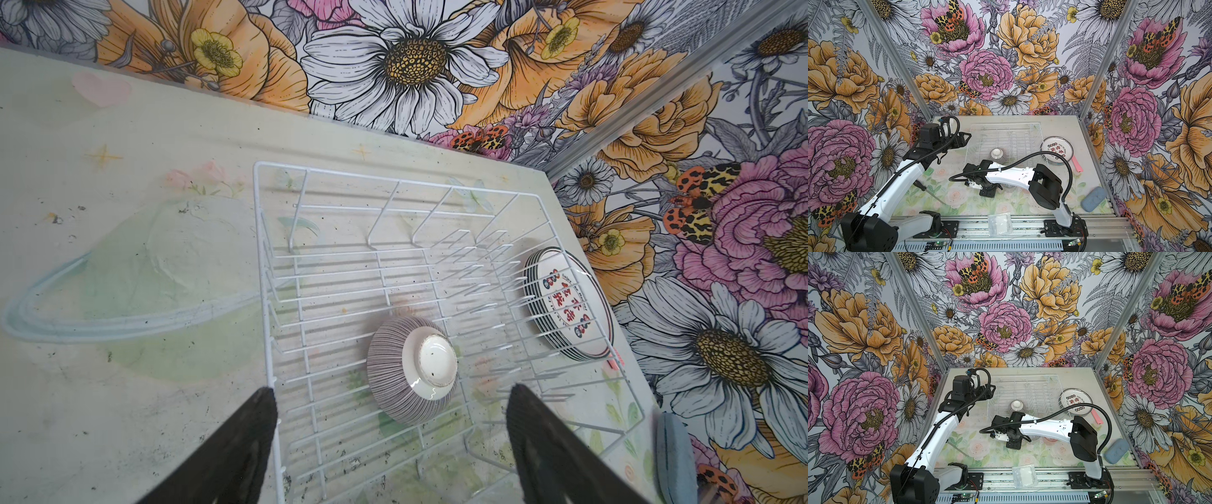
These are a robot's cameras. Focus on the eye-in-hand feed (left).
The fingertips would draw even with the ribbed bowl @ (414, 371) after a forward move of 142 millimeters.
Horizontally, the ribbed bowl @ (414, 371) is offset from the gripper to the right.
